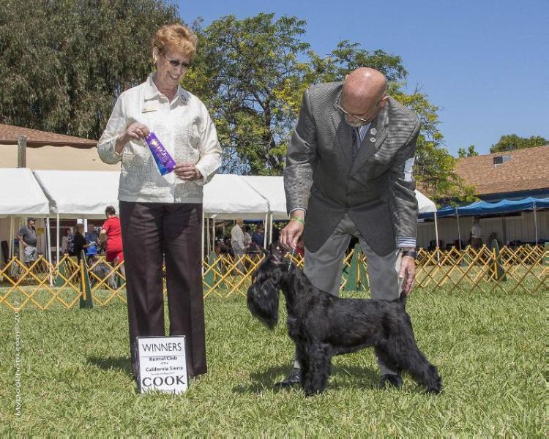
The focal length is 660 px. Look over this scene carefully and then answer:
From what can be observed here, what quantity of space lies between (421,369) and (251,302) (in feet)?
3.08

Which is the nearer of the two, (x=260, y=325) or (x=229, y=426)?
(x=229, y=426)

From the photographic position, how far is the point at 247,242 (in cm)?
1750

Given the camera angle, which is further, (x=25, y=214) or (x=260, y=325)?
(x=25, y=214)

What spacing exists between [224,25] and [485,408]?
86.8 ft

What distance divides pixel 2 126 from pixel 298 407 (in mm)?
22444

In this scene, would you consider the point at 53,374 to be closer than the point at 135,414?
No

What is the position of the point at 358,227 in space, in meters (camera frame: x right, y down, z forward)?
(0.46, 0.04, 3.60)

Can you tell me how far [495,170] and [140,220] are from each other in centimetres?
2949

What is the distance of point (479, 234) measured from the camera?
20.7 m

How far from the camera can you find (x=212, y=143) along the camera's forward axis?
13.5 ft

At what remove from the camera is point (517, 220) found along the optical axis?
2561 centimetres

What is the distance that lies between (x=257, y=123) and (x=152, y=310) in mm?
23617

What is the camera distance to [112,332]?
20.4ft

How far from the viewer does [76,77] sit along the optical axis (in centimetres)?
2470

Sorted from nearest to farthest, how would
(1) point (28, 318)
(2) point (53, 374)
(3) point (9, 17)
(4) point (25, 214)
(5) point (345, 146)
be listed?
(5) point (345, 146)
(2) point (53, 374)
(1) point (28, 318)
(4) point (25, 214)
(3) point (9, 17)

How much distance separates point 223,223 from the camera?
28.2m

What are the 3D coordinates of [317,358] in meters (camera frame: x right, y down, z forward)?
(0.21, 0.70, 3.31)

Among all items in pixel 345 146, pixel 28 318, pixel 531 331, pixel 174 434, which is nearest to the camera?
pixel 174 434

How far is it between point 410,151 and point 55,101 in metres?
23.3

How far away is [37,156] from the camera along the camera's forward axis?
67.1ft

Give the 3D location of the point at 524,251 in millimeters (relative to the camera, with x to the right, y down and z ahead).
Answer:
(5890, 750, 15539)

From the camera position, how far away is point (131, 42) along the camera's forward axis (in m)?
24.9
